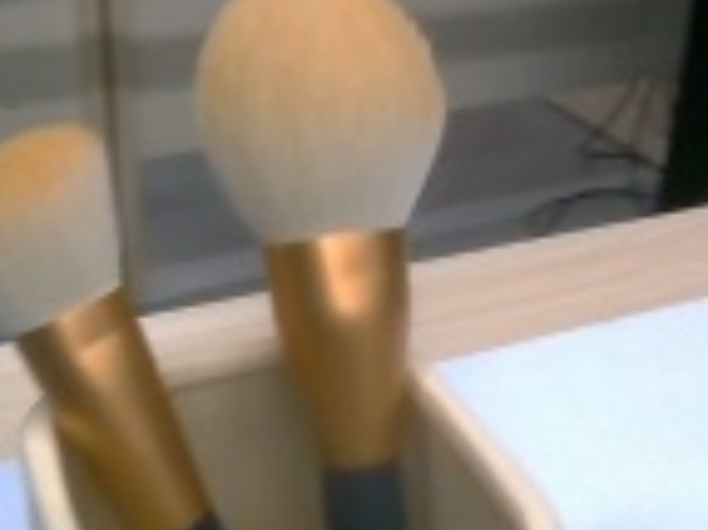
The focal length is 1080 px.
range pixel (438, 319) to pixel (314, 42) (meters) = 0.29
Euclidean pixel (185, 66)–pixel (180, 91) (meters) = 0.04
far object pixel (91, 56) vs pixel (314, 42) = pixel (91, 56)
measured depth of pixel (487, 131) (meters) = 2.20
pixel (438, 319) camera depth (meters) = 0.48
pixel (641, 12) distance from lens (meters) = 1.91
